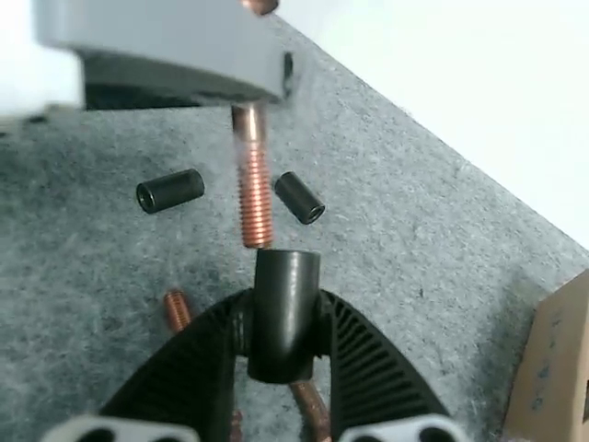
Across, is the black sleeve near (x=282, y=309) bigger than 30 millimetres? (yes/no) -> No.
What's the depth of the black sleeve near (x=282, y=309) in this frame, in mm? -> 117
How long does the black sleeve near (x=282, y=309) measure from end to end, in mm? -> 36
